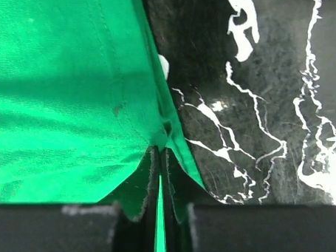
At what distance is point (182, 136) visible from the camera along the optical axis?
16.8 centimetres

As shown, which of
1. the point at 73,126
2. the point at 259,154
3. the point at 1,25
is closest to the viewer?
the point at 1,25

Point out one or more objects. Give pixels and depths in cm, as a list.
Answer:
- green cloth (20, 69): 13.3 cm

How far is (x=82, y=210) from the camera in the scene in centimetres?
3.4

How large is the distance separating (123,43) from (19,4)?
1.81 inches

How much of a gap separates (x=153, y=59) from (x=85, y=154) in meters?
0.063

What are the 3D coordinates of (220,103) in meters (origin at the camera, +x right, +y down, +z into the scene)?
(0.028, -0.012, 0.157)

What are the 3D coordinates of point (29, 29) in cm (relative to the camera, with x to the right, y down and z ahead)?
(-6.1, -4.3, 12.4)

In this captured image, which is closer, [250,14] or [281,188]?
[250,14]

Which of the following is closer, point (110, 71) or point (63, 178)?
point (110, 71)

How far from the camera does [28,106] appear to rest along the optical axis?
0.460ft

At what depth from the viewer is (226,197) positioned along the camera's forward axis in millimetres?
201

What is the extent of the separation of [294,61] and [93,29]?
3.83 inches

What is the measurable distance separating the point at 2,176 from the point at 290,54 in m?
0.166

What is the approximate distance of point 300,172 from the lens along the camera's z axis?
186mm

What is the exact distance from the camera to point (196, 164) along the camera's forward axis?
0.184m

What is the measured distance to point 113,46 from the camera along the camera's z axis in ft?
0.423

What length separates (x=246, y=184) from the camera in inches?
7.62
